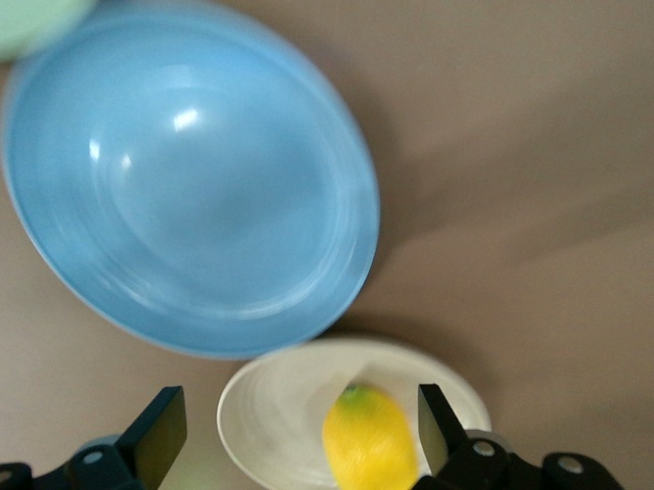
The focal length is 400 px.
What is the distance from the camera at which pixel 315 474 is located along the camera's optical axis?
343 millimetres

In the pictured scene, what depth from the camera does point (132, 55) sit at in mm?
192

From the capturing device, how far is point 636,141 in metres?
0.198

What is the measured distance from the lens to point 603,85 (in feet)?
0.614

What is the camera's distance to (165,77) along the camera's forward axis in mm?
196

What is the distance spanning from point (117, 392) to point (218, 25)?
1.019ft

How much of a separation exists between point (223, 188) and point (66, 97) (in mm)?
91

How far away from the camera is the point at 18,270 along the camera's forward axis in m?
0.283

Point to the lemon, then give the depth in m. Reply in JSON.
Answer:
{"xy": [370, 440], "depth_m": 0.269}

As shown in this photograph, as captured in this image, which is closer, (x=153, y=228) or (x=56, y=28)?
(x=56, y=28)

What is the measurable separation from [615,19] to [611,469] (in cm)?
32.2

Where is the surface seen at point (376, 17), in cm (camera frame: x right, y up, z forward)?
(2.2, 10.8, 18.4)

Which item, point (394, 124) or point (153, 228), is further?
point (153, 228)

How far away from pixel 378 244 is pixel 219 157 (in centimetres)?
10.6

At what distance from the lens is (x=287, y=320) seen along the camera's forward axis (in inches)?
10.01

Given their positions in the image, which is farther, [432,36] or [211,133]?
[211,133]

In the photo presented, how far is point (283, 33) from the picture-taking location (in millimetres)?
190

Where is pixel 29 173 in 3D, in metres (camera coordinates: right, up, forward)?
(-0.169, 0.042, 0.221)
